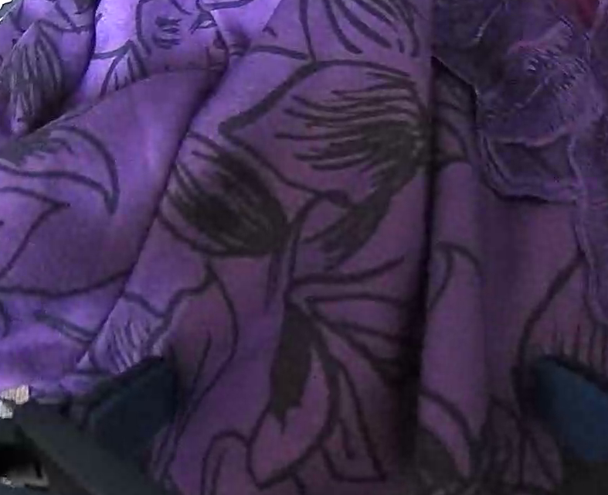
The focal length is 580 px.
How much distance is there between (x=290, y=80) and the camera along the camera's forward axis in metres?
0.151

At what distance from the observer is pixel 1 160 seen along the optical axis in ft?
0.470

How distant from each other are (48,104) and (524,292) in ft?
0.509

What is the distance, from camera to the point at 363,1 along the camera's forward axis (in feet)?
0.514

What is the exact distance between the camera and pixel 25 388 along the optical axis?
0.141 metres

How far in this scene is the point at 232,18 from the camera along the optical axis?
0.165m

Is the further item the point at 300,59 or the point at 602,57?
the point at 602,57

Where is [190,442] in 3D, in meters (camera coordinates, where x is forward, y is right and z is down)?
(0.132, -0.028, 0.047)

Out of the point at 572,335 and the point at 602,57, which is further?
the point at 602,57

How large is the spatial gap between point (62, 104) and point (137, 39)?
32mm

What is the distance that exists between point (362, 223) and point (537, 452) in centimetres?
7.4

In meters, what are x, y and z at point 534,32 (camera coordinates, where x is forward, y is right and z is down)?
(0.173, 0.076, -0.073)

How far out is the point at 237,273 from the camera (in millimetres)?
150

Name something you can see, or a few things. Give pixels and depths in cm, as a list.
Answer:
- purple floral garment (351,159): 14.8 cm

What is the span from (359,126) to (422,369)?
6.5cm

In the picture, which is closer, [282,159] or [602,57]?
[282,159]

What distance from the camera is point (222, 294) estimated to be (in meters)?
0.149

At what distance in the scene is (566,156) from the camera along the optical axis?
6.25 inches
